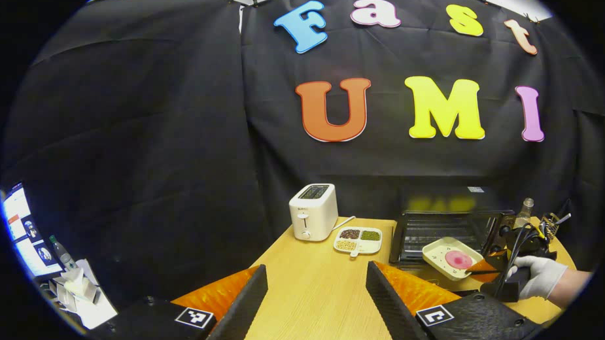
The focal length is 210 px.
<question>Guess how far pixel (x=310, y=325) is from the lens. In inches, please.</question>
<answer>12.4 inches</answer>
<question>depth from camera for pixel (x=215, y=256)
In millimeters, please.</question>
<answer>745 millimeters</answer>
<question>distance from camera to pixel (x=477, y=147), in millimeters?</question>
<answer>622 millimeters</answer>
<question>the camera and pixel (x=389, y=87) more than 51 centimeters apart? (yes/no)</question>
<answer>yes</answer>
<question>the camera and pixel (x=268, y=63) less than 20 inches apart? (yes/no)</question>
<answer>no</answer>
